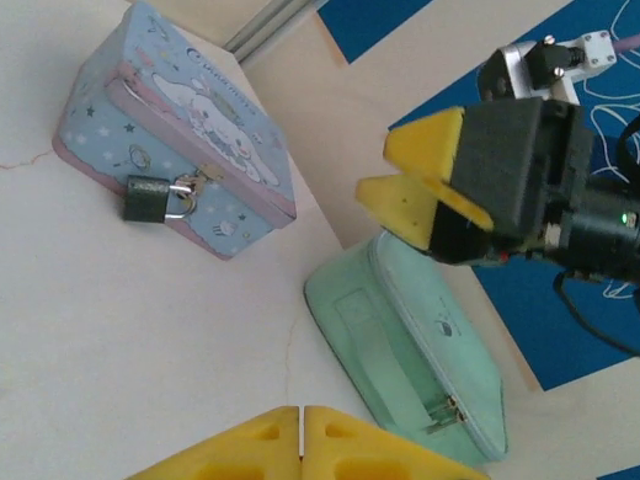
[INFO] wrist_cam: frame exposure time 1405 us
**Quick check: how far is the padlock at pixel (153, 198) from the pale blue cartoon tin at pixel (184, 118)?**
0.059 metres

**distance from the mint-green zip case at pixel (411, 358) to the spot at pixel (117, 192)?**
0.297 metres

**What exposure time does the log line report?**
The log reports an exposure time of 1405 us.

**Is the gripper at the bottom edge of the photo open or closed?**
Closed, or very nearly so.

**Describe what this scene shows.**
A pale blue and pink cartoon tin with a padlock on its front sits on a white surface, near a mint-green zip case. A black robot gripper with yellow fingers reaches in from the right, and another pair of yellow fingers shows at the bottom edge. Blue panels and white cables are visible in the background.

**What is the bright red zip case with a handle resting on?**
The case is mint green, on a white surface.

